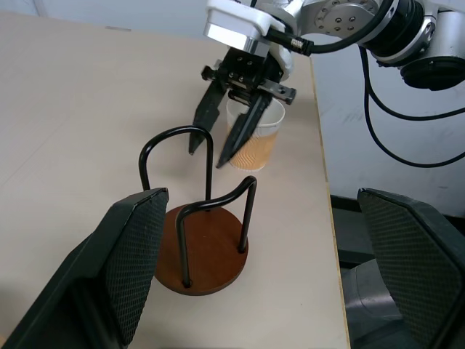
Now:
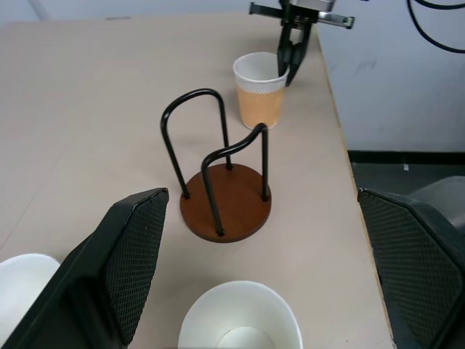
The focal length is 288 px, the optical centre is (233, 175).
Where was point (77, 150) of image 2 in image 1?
[44, 161]
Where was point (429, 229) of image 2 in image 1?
on the gripper
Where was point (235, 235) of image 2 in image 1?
[203, 289]
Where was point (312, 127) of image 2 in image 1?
[299, 177]
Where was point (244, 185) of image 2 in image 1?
[221, 231]
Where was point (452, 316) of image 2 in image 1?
on the gripper
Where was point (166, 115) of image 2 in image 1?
[148, 149]
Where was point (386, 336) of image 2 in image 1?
out of view
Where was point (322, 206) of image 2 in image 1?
[301, 266]
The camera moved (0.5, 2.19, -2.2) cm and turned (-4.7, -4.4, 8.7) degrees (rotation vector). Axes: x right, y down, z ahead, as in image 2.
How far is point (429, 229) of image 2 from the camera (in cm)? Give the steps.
Match in image 1: it moves with the camera, so can't triangulate
Depth by eye ≈ 6.8 cm
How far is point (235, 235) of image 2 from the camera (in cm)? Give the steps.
Match in image 1: (203, 289)
Lens distortion: small
Without the rotation = (203, 289) rotated by (4.7, 4.4, -8.7) degrees = (241, 264)
Shift in y = 264 − 235 = 29 px
Pixels from centre = 264 − 175 = 89 px
Depth = (focal length × move down − pixels from centre × move ahead) / shift = (288 × 2.19 − 89 × (-2.2)) / 29 = (630.72 − (-195.8)) / 29 = 826.52 / 29 = 28.5 cm
